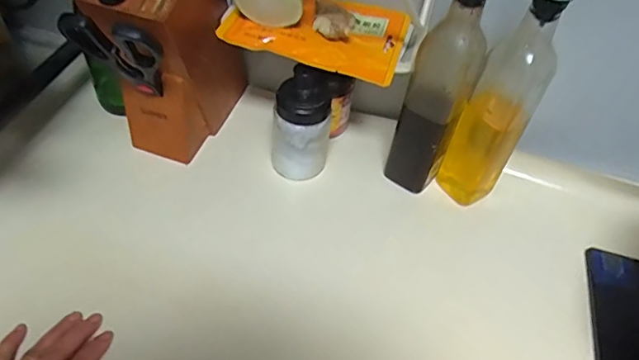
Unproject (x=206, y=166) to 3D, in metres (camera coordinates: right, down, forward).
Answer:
(-0.132, -0.016, 0.591)

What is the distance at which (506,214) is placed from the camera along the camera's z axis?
587 millimetres

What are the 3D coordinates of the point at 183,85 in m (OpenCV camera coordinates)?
(-0.139, -0.097, 0.517)

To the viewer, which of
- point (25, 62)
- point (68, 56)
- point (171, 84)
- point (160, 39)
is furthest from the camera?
point (25, 62)

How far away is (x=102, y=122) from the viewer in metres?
0.612

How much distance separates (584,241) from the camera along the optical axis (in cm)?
56.1

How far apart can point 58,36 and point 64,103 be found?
4.12 inches

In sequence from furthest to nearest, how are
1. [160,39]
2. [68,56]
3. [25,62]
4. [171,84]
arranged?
[25,62] > [68,56] > [171,84] > [160,39]

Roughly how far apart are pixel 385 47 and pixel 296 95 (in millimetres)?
104

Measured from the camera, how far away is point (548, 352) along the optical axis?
0.472 meters

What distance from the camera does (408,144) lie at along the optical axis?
0.563 metres

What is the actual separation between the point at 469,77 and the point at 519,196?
193mm

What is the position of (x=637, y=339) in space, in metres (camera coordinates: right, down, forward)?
(0.300, 0.151, 0.477)

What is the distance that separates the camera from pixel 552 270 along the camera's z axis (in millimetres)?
537

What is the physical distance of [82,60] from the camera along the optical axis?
1.976 feet

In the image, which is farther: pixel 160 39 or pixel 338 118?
pixel 338 118

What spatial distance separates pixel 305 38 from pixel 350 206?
0.615ft

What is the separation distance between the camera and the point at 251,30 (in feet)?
1.673

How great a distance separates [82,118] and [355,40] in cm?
34.6

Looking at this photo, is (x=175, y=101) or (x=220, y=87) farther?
(x=220, y=87)

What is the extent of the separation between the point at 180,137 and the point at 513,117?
35.2cm

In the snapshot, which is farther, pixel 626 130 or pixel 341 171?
pixel 626 130

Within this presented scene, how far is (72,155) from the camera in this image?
0.582 meters
